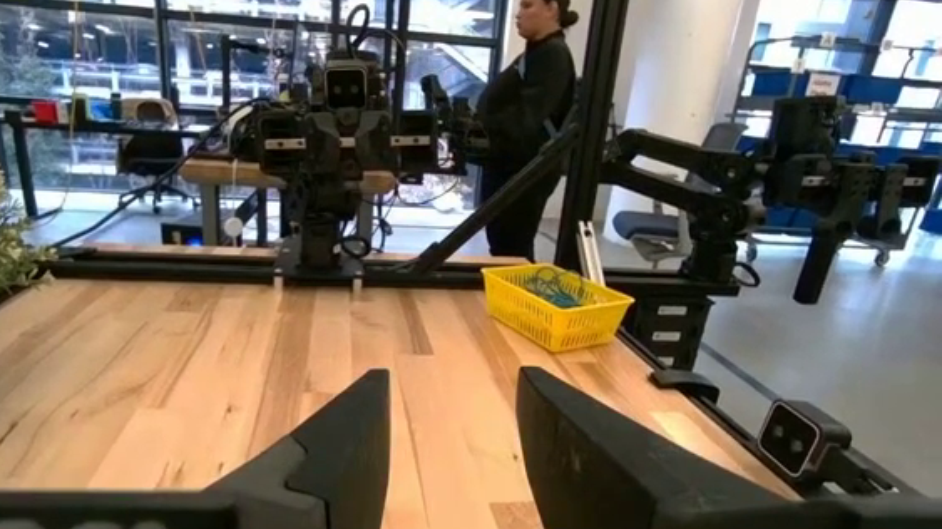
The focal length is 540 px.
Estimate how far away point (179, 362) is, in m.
0.520
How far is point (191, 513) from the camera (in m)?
0.035
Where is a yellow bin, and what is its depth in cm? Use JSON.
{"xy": [579, 327], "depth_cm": 59.0}
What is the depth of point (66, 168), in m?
3.650
